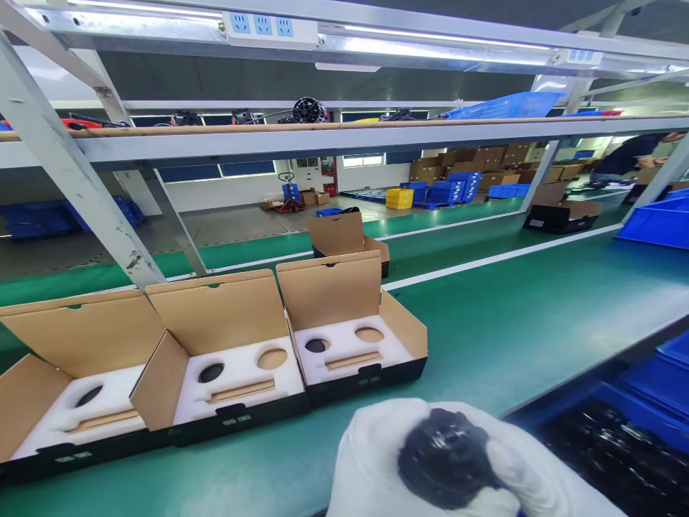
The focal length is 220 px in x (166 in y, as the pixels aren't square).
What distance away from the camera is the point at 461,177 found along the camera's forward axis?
5.181 m

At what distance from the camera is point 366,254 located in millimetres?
452

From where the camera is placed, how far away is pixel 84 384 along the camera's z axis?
1.156 ft

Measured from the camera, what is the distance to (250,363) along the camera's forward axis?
41.6 centimetres

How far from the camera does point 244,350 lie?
43.6 centimetres

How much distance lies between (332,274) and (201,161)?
0.607 meters

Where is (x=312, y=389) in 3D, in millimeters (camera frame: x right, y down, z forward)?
(-51, 274, 347)

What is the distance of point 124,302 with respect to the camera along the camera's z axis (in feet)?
1.052

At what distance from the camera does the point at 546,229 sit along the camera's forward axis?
1436 mm

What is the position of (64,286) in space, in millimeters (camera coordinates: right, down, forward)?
(-1230, 162, 812)

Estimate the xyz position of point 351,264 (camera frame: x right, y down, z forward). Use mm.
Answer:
(11, 16, 449)

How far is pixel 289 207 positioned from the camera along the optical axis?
5.116m

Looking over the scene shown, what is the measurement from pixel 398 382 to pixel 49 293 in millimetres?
1368

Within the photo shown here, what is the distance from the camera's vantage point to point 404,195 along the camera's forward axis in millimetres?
5212
